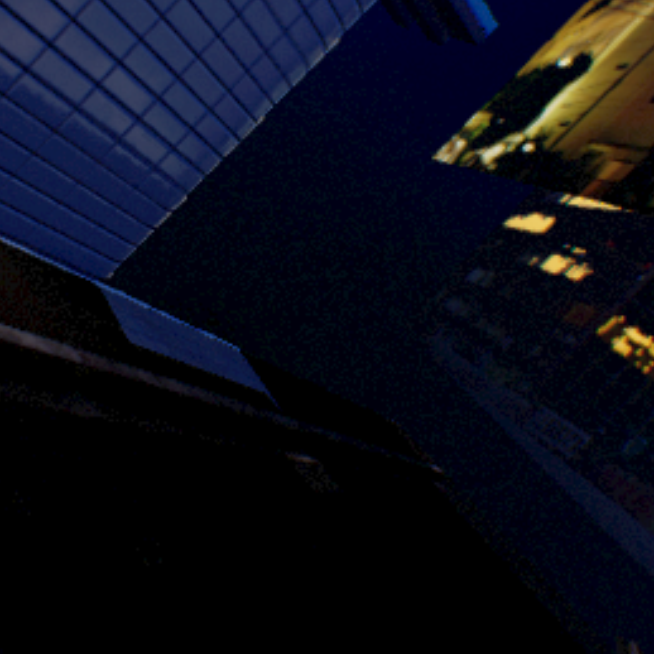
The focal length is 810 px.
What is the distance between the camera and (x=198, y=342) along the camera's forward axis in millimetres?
10662

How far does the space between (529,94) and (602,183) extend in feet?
49.8

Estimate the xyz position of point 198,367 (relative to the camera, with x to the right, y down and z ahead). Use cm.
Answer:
(-158, 43, 963)

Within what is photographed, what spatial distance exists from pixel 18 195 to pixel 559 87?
41952mm

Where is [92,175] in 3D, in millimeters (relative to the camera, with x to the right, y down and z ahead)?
(-2307, -1488, 7503)

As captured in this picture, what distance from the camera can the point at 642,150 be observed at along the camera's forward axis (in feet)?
109

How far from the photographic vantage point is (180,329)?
34.1 ft

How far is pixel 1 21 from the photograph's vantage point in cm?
556

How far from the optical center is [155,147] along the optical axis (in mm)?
7848

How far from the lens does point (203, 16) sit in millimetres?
6981

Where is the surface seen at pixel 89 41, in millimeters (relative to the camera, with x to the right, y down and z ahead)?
(-1993, -2394, 6285)

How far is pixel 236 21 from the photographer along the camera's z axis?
7329mm

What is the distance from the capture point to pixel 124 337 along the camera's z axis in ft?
26.6

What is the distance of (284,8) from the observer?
7.67 metres
